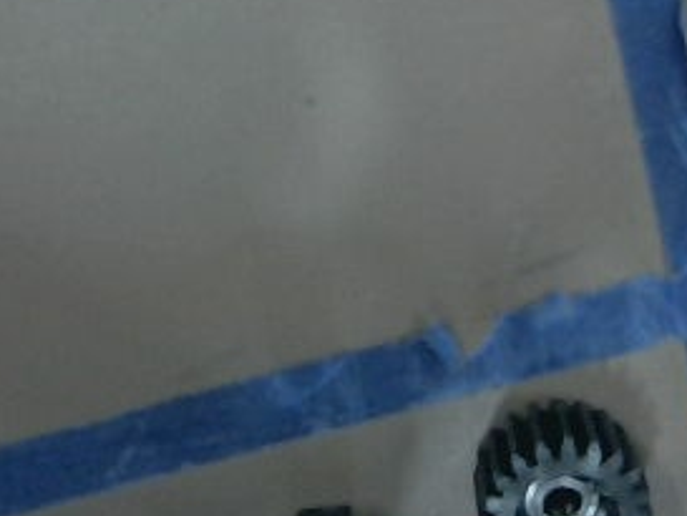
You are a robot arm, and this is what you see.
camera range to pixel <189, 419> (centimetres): 15
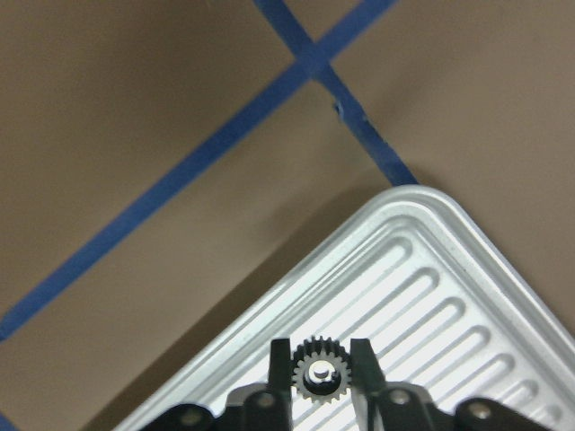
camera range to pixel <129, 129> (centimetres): 19
